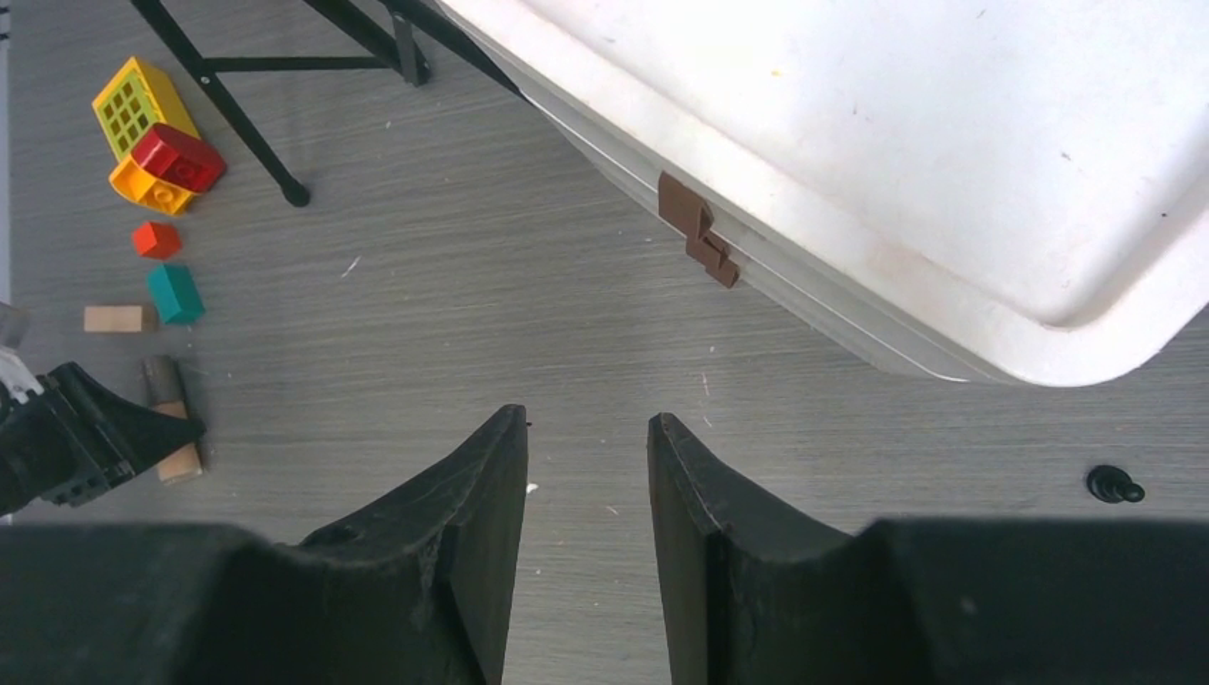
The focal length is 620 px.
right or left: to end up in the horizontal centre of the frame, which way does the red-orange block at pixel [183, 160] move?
Right
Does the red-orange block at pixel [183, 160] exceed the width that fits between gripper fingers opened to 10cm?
No
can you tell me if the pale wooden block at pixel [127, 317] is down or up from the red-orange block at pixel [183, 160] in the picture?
Down
